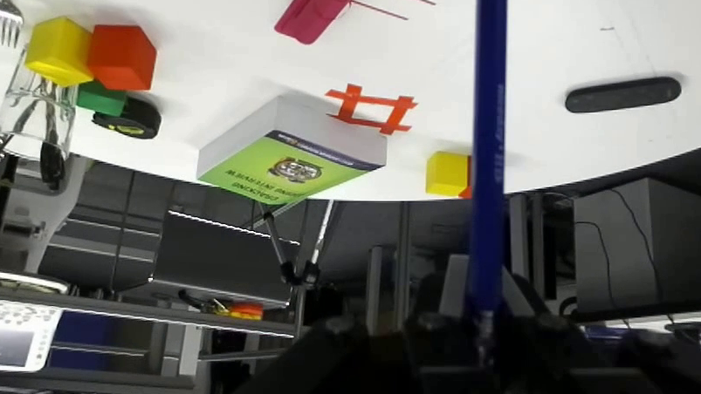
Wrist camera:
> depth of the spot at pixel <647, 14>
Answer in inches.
22.6 inches from the camera.
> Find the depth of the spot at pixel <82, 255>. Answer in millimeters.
It's roughly 3607 millimeters from the lens.
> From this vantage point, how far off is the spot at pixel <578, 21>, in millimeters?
Close to 591 millimeters.
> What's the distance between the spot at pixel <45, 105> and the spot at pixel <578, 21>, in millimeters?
~557 millimeters
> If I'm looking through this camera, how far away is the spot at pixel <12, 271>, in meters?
Approximately 1.892 meters.
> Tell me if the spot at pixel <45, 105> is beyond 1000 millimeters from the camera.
No.
